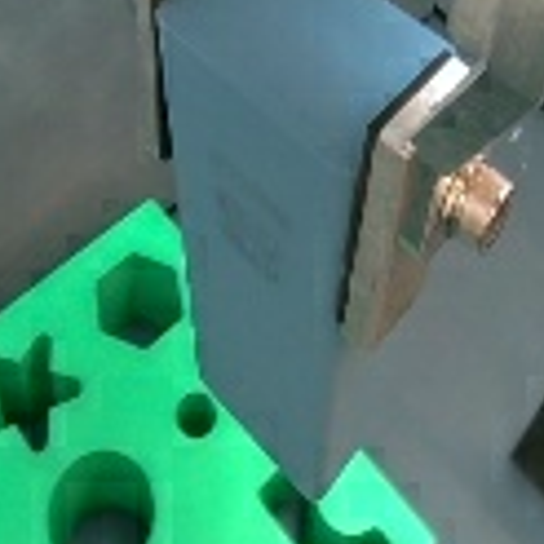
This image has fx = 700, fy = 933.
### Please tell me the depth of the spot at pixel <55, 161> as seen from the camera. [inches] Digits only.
17.7

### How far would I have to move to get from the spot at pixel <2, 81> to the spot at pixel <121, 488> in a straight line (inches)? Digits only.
7.8

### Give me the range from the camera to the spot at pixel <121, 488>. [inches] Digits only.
14.5

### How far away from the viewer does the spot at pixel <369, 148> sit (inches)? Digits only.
4.7

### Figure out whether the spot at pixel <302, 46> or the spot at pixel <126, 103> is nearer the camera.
spot at pixel <302, 46>

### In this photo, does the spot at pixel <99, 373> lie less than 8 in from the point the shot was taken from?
no

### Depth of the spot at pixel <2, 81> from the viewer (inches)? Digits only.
16.4

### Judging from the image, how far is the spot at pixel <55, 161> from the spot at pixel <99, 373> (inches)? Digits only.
5.2

